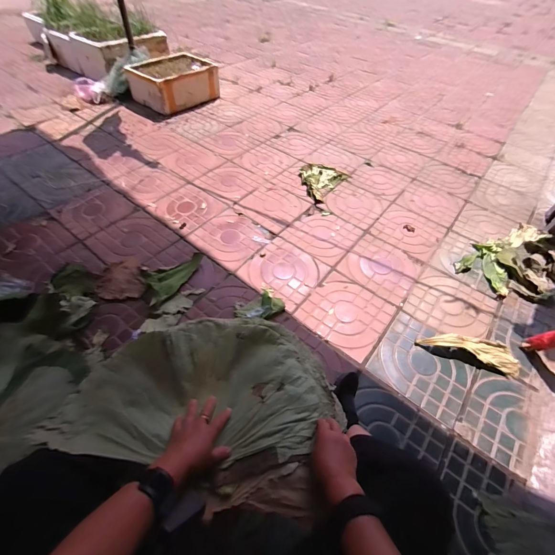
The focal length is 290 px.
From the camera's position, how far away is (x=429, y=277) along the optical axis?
124.8cm

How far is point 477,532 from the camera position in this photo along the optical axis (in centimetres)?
73.1

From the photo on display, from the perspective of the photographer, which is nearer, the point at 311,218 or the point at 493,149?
the point at 311,218

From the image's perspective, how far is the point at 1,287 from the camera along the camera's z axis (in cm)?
124.8

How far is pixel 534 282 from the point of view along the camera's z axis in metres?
1.181

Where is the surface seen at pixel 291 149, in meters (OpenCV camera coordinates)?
(0.098, -0.920, 2.062)

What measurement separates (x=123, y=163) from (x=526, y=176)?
269.4 cm

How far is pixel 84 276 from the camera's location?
51.11 inches

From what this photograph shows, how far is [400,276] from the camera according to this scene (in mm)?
1249

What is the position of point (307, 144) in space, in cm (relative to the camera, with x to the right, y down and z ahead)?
(21.9, -97.3, 210.4)

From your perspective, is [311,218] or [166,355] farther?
[311,218]

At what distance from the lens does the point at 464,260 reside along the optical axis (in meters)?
1.295

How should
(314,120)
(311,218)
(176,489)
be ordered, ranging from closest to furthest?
(176,489) < (311,218) < (314,120)

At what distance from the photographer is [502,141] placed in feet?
6.926

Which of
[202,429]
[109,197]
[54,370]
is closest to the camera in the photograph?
[202,429]

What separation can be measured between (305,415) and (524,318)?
3.428ft

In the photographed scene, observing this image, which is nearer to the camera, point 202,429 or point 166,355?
point 202,429

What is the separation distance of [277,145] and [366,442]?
201.8cm

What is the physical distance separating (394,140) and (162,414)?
233.0cm

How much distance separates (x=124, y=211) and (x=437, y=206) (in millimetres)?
1789

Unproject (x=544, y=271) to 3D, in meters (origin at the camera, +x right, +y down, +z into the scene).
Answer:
(1.117, -0.025, 1.200)

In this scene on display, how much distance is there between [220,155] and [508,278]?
1821 mm

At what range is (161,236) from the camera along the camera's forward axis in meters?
1.487
